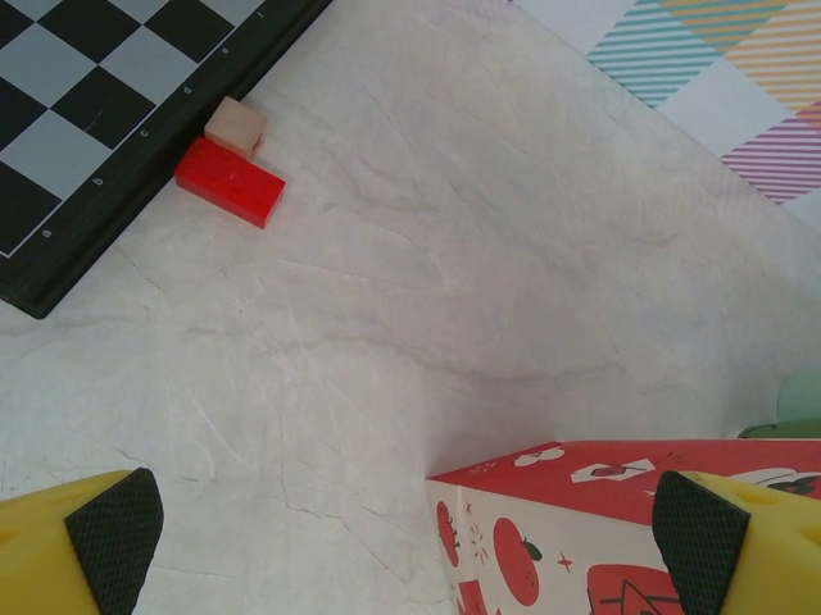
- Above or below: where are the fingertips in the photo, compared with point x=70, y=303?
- below
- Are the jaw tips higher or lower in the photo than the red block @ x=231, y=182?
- lower
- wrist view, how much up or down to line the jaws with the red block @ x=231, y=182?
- 3 mm up
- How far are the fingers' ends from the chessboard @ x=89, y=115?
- 305 mm
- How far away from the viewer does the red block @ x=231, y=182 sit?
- 328 mm
